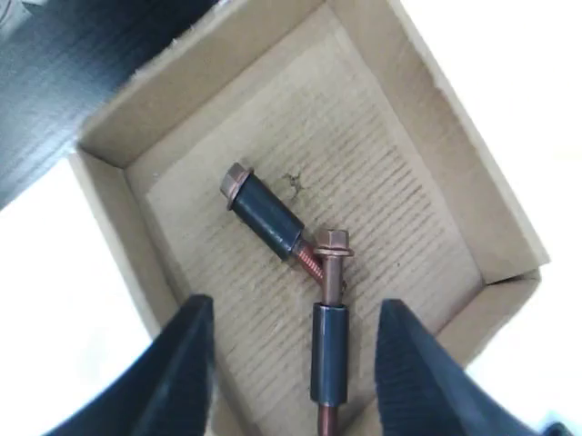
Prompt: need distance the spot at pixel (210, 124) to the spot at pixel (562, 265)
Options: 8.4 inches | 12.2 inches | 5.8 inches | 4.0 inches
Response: 8.4 inches

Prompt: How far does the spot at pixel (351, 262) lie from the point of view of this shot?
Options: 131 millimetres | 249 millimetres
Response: 249 millimetres

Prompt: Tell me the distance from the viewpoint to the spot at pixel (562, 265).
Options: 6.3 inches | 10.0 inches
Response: 10.0 inches

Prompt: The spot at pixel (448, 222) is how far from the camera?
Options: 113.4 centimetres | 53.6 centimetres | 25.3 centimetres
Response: 25.3 centimetres

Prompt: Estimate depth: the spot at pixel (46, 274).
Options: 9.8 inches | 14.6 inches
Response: 9.8 inches

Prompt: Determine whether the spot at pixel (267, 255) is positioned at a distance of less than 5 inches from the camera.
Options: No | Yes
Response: No

